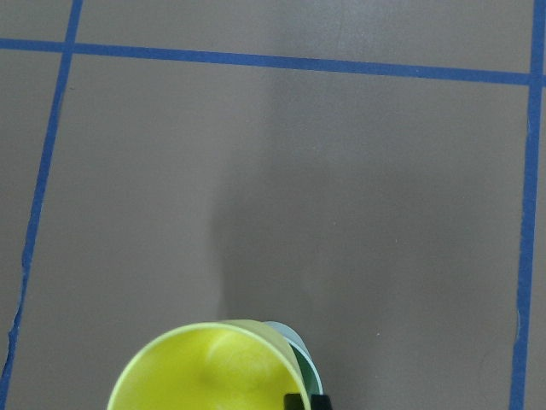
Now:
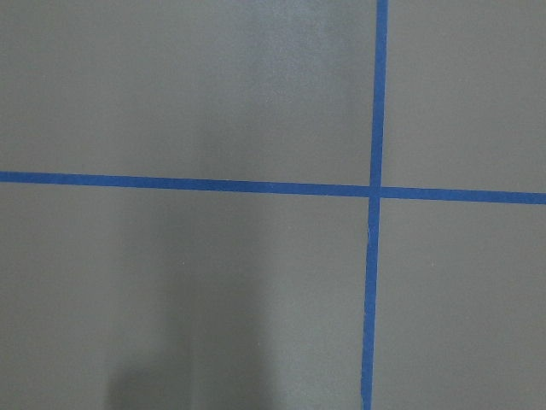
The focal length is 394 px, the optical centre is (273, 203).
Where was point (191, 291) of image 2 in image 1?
[322, 180]
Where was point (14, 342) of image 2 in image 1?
[125, 225]
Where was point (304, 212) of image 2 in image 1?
[453, 99]
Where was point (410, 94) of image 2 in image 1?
out of view
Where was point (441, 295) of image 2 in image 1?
out of view
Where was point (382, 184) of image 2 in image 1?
[544, 73]
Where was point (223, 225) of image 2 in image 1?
[362, 110]
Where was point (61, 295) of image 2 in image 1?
[181, 177]
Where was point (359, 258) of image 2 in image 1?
[517, 152]
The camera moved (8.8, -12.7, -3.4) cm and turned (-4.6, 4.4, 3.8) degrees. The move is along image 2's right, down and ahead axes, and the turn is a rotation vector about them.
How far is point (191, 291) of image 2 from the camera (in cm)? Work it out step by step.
Same point in image 1: (322, 180)
Lens distortion: small
Without the rotation = (322, 180) rotated by (4.6, -4.4, -3.8) degrees = (289, 146)
Parallax in y = 146 - 291 = -145 px
Pixels from centre = 146 - 203 = -57 px
Depth = (focal length * move down - pixels from centre * move ahead) / parallax = (394 * (-12.7) - (-57) * (-3.4)) / (-145) = (-5003.8 - 193.8) / (-145) = -5197.6 / (-145) = 35.8 cm
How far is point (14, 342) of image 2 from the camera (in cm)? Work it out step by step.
Same point in image 1: (125, 225)
Lens distortion: small
Without the rotation = (125, 225) rotated by (4.6, -4.4, -3.8) degrees = (91, 205)
Parallax in y = 205 - 342 = -137 px
Pixels from centre = 205 - 203 = 2 px
Depth = (focal length * move down - pixels from centre * move ahead) / parallax = (394 * (-12.7) - 2 * (-3.4)) / (-137) = (-5003.8 - (-6.8)) / (-137) = -4997 / (-137) = 36.5 cm
